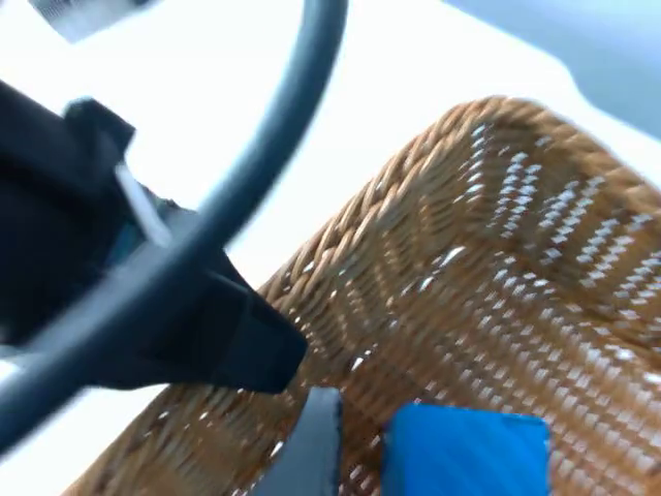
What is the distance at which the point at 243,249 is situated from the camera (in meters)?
0.43

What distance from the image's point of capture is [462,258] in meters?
0.36

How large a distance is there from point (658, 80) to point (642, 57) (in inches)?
0.86

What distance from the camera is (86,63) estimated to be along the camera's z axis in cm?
53.1

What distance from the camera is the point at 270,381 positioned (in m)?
0.20

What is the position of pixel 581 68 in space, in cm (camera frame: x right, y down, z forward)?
(20.4, -16.0, 51.4)

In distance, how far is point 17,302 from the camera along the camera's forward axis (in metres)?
0.14

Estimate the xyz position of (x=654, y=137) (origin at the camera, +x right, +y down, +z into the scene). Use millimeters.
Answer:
(242, -96, 474)

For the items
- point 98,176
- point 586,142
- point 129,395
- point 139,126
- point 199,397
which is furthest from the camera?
point 139,126

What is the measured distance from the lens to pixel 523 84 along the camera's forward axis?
505 mm

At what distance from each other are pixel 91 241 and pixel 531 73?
0.45 meters

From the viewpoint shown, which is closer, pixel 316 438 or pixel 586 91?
pixel 316 438

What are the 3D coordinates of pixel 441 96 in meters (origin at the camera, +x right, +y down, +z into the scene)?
(0.089, -0.135, 0.501)

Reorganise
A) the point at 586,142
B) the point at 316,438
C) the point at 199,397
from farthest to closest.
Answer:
1. the point at 586,142
2. the point at 199,397
3. the point at 316,438

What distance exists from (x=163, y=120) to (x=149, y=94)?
33 mm

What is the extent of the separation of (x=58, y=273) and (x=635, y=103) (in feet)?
1.56

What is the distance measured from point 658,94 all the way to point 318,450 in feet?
1.67

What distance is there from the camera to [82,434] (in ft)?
1.21

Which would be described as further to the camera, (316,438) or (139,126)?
(139,126)

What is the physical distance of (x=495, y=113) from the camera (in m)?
0.28

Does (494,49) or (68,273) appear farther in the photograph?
(494,49)

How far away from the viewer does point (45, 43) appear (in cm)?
54.6
